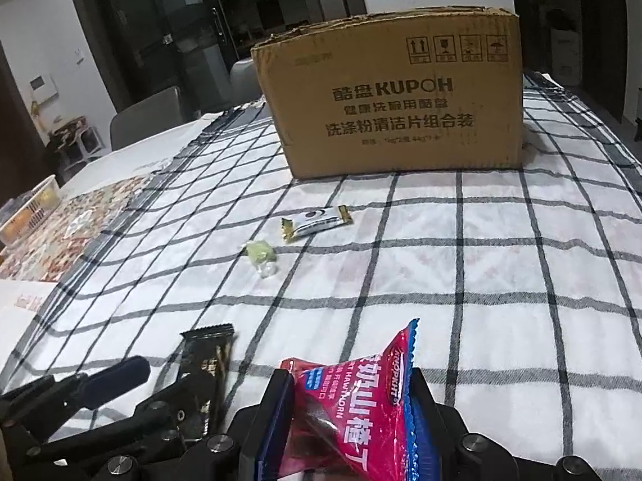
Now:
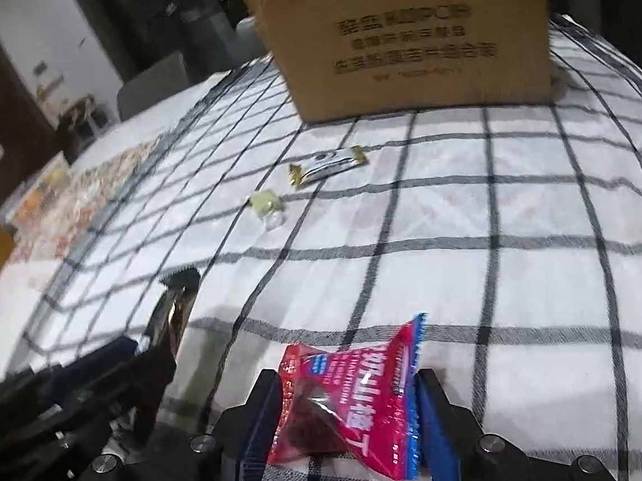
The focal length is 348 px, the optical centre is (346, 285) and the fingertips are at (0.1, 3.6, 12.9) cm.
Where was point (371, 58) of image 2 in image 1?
[361, 124]
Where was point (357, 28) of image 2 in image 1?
[350, 96]
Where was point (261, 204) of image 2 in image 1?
[256, 253]
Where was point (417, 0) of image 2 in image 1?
[405, 73]
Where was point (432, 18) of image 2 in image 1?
[417, 90]
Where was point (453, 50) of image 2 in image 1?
[434, 120]
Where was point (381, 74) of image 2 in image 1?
[369, 139]
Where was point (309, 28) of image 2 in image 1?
[307, 92]
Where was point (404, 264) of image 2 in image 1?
[383, 315]
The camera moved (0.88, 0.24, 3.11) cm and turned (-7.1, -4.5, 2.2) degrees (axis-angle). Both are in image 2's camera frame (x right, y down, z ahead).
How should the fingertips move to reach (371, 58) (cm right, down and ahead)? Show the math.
In image 1: (361, 124)
Lens distortion: too large to triangulate
Depth: about 23.7 cm
Right of the camera: about 2.0 cm
Down from the camera: about -18.3 cm
From the fingertips = (right, down, depth) - fingertips = (2.0, -18.3, 23.7) - (0.1, 3.6, 12.9) = (1.9, -21.9, 10.8) cm
Is that point where the fingertips would close? no
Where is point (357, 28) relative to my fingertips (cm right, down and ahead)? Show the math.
In image 1: (350, 96)
Lens distortion: too large to triangulate
Depth: about 21.6 cm
Right of the camera: about 0.8 cm
Down from the camera: about -19.9 cm
From the fingertips = (right, down, depth) - fingertips = (0.8, -19.9, 21.6) - (0.1, 3.6, 12.9) = (0.7, -23.5, 8.7) cm
Is that point where the fingertips would close? no
